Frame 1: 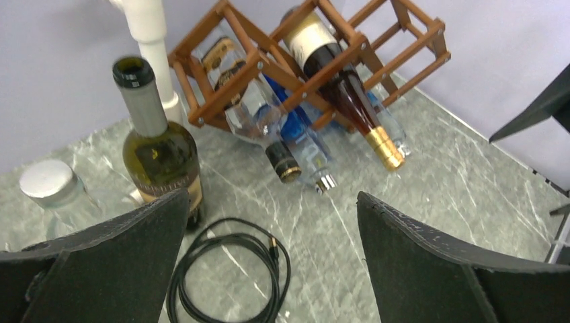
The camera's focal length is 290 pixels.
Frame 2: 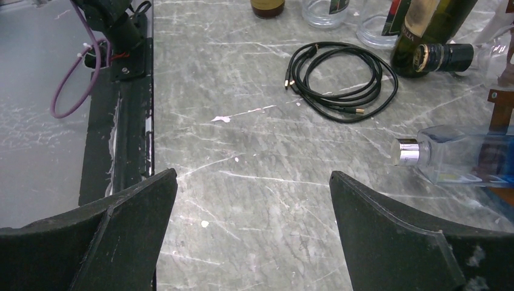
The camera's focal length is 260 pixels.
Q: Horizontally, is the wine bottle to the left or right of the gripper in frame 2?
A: Right.
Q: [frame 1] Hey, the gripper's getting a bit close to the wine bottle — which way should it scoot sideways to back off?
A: Right.
